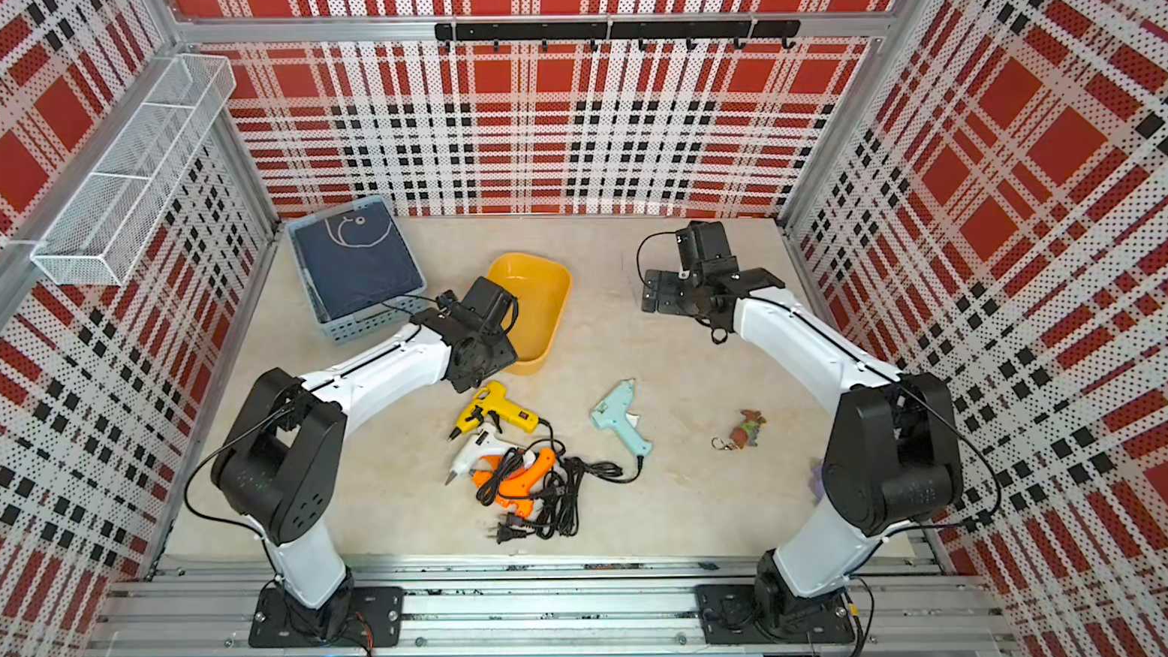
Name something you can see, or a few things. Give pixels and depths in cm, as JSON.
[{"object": "aluminium base rail", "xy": [471, 628], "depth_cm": 74.2}, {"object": "white wire mesh shelf", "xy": [99, 237], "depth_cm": 69.5}, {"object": "dark blue folded cloth", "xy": [353, 260], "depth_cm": 108.2}, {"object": "red green toy keychain", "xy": [745, 434], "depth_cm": 90.4}]
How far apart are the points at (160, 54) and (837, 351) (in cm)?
104.7
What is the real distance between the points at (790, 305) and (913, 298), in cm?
46.6
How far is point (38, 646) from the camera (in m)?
0.659
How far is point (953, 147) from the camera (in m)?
0.826
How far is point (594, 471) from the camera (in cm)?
86.2
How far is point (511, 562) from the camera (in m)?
0.818
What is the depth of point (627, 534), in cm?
82.7
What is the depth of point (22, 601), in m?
0.638
